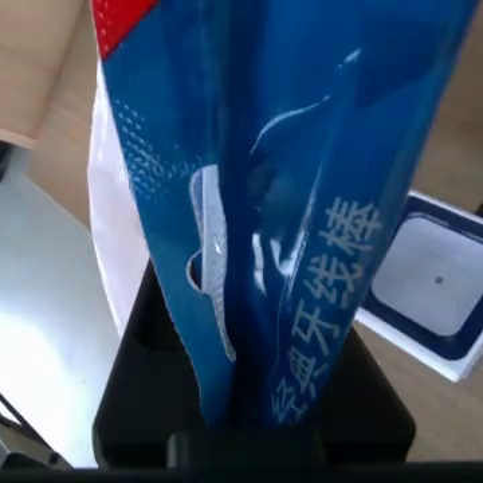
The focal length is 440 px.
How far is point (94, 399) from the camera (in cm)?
164.1
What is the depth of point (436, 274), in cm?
28.7
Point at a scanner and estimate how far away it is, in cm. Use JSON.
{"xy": [444, 274], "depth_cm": 28.5}
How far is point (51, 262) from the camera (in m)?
1.930
